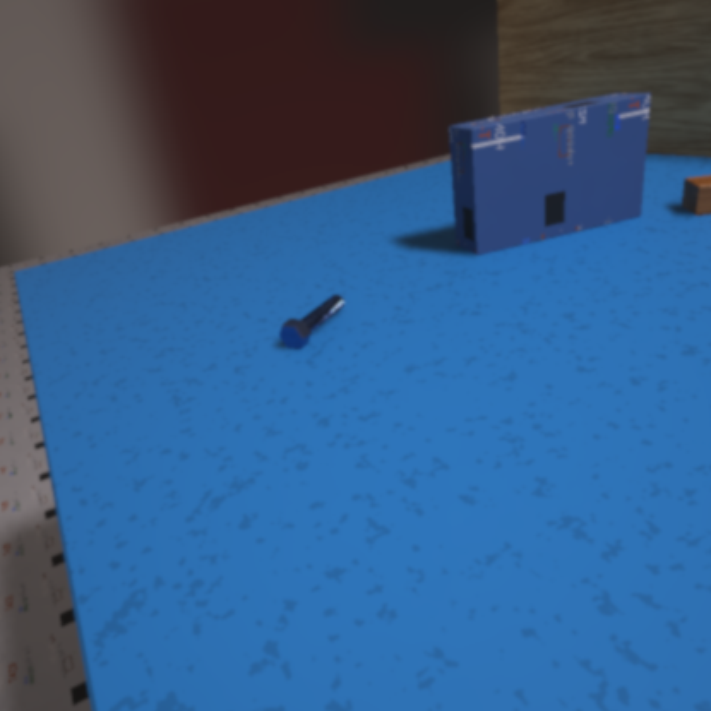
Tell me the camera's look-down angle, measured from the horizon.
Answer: 25°
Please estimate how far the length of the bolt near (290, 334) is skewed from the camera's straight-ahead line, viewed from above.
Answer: 32°
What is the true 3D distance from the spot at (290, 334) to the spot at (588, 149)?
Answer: 323 millimeters
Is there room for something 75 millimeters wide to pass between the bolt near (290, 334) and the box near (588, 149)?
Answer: yes
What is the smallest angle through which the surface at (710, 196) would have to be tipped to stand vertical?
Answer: 0°
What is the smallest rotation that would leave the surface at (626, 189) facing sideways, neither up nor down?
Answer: 0°
